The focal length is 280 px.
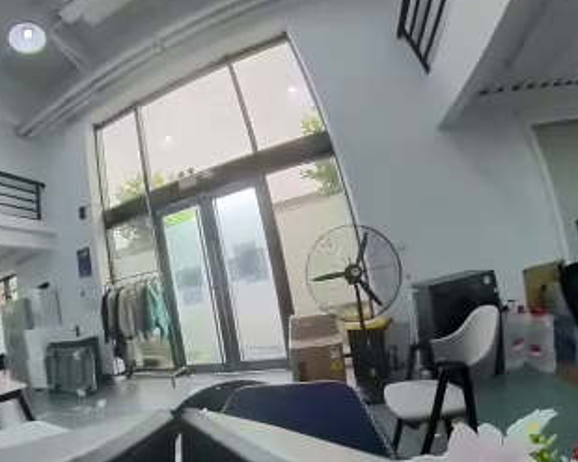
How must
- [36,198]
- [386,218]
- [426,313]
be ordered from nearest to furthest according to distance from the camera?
[426,313]
[386,218]
[36,198]

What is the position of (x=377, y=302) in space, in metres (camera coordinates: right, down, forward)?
(0.711, 0.540, 2.270)

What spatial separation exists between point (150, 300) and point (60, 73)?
4.63 m

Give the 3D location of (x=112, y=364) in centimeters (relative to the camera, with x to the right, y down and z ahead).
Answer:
(-229.9, 182.5, 301.7)

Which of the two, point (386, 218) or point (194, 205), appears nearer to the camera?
point (386, 218)

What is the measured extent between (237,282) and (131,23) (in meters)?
4.45

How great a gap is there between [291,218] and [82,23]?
4.43 meters

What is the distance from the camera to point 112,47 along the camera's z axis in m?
3.60

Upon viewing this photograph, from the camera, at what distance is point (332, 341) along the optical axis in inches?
100.05

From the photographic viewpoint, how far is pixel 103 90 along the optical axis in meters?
3.79

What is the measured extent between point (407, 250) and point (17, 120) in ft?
20.42

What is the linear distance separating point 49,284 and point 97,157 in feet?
7.67

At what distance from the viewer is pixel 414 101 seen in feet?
10.81

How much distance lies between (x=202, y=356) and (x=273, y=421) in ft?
10.47

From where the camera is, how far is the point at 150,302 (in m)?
2.93

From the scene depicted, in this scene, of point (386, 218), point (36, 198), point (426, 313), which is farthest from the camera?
point (36, 198)

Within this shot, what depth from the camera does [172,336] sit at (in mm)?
3294

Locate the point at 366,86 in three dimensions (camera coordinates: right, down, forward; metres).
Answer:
(0.984, -1.693, 3.406)

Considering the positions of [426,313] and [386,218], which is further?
[386,218]

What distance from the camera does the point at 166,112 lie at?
13.224 ft

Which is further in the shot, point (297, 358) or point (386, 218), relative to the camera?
point (386, 218)

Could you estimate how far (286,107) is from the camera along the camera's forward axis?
12.353 feet

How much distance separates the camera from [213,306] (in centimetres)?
339.8
